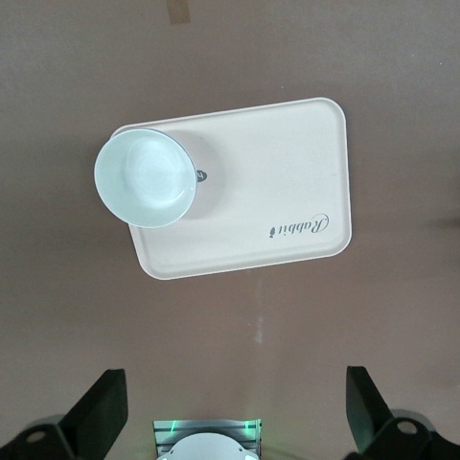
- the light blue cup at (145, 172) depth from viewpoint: 476 mm
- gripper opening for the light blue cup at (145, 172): 118 mm
